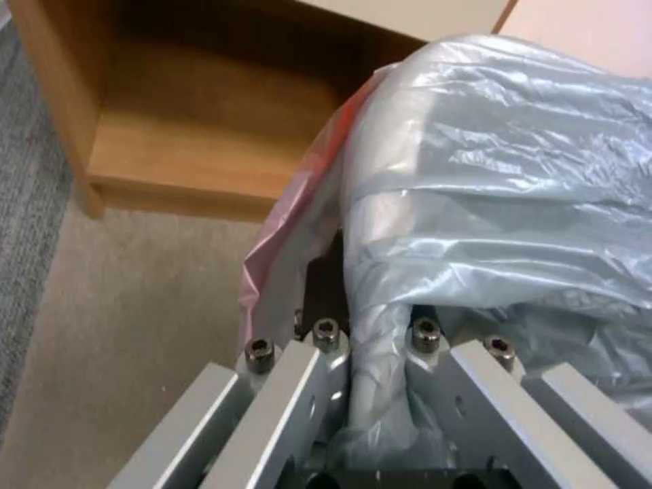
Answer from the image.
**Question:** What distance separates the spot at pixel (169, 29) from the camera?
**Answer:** 49.9 cm

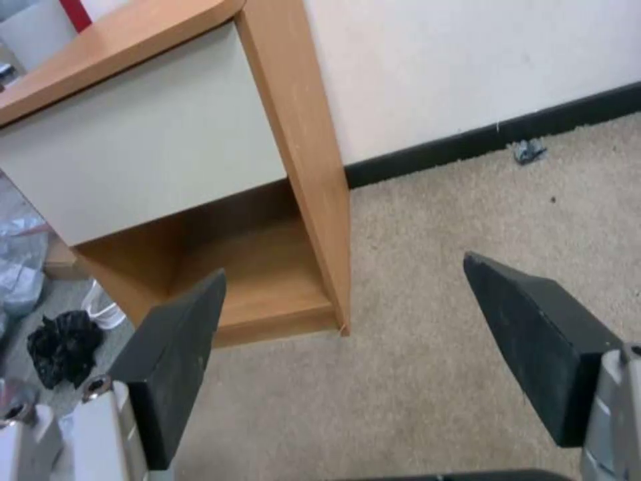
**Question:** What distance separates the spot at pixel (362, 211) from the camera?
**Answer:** 76.5 cm

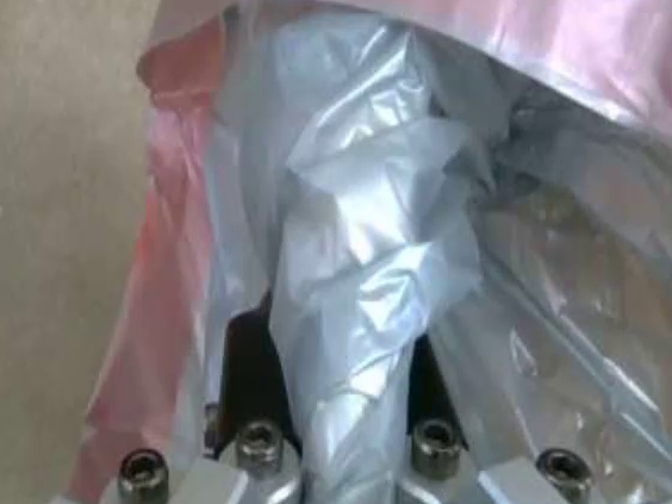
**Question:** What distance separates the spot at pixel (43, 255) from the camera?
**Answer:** 37.1 cm

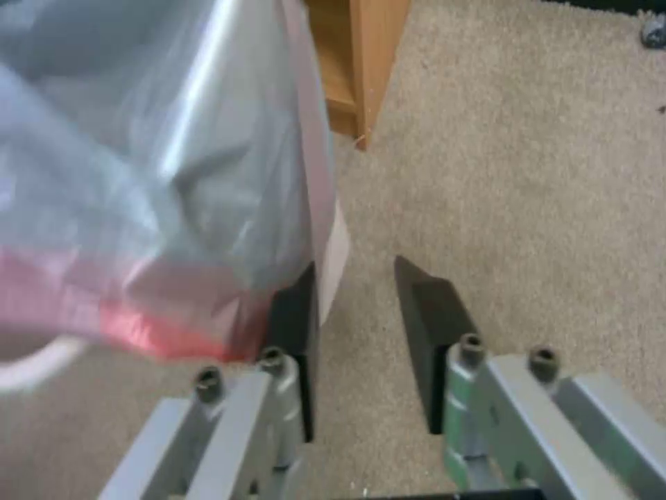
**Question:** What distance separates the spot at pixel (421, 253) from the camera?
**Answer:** 47.4 cm

